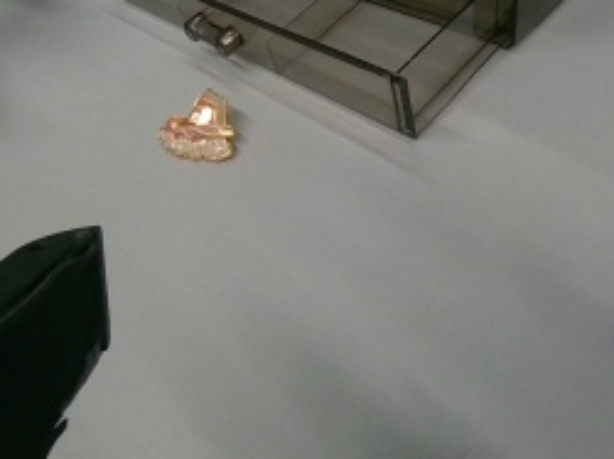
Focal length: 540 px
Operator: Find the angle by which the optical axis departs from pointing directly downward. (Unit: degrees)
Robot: 37
